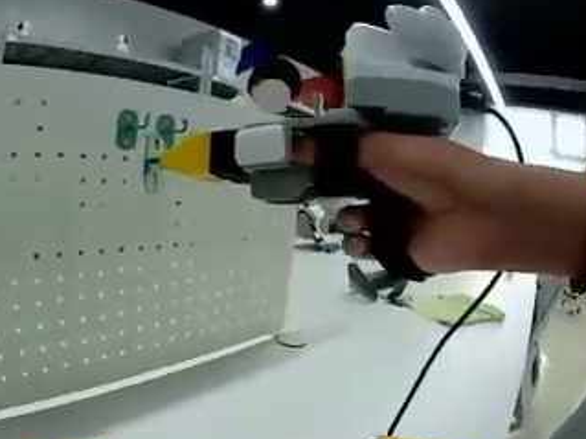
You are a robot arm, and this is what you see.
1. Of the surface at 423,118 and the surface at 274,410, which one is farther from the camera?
the surface at 274,410
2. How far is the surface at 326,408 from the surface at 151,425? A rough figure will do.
about 21 centimetres
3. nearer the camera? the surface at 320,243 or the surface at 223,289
the surface at 223,289
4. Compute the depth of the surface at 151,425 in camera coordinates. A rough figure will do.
about 36 centimetres
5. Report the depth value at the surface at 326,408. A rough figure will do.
about 44 centimetres
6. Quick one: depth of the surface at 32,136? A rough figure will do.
about 31 centimetres
